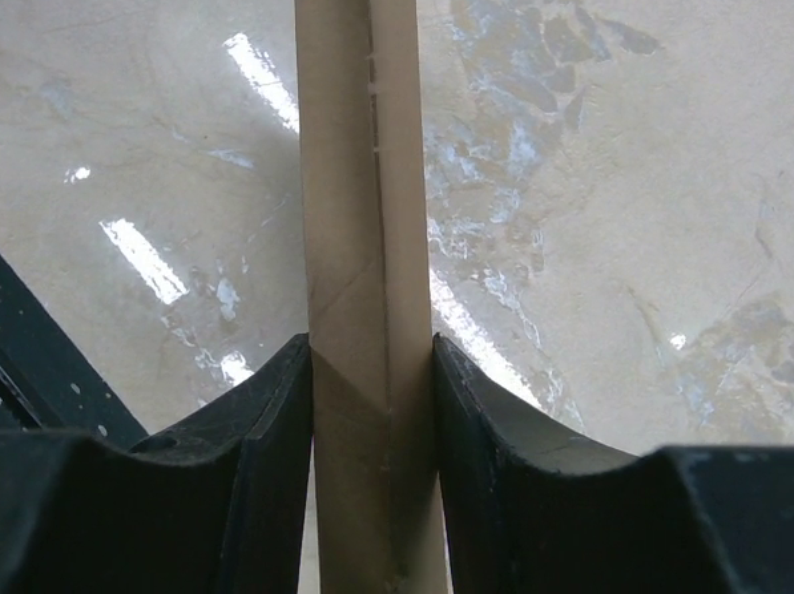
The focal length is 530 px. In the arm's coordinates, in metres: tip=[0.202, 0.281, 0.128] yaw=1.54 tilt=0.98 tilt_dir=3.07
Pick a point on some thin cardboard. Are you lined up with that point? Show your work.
Thin cardboard: at (382, 541)
Going straight down, the gripper lands at: (374, 346)
Gap right in the picture ≈ 0.001 m
Gap up in the picture ≈ -0.048 m
Picture right, in the arm's axes = (cos(yaw), sin(yaw)) = (cos(1.54), sin(1.54)) = (0.031, 1.000)
Picture up, in the arm's axes = (-sin(yaw), cos(yaw)) = (-1.000, 0.031)
Move = gap right × picture right + gap up × picture up = 0.001 × (0.031, 1.000) + (-0.048) × (-1.000, 0.031) = (0.048, 0.000) m
New position = tip + move = (0.202, 0.281) + (0.048, 0.000) = (0.250, 0.281) m
Length of the move = √(0.048² + 0.000²) = 0.048 m
Lined up (within 0.02 m)? 0.048 ≥ 0.02, so no
